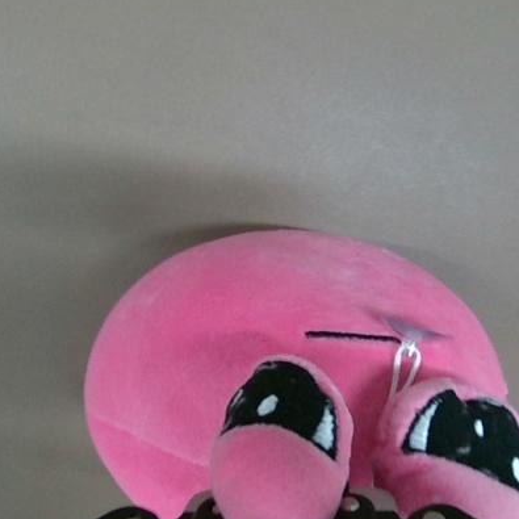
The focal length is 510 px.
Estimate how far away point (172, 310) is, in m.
0.210
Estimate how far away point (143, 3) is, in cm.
24.6
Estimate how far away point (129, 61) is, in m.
0.251
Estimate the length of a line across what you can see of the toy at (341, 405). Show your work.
True span: about 19.0 cm
Edge pixels: (89, 429), (506, 390)
Span in pixels = sqrt((506 - 89)^2 + (429 - 390)^2) = 419 px
